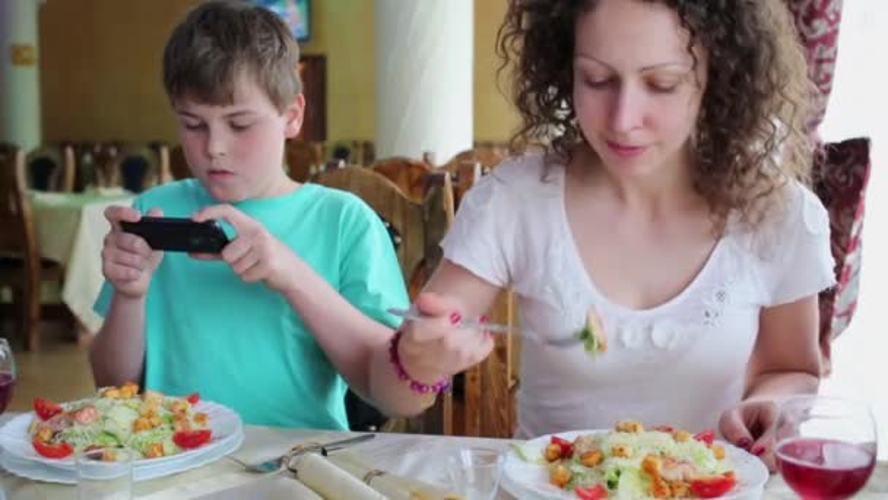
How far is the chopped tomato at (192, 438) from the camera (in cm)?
113.8
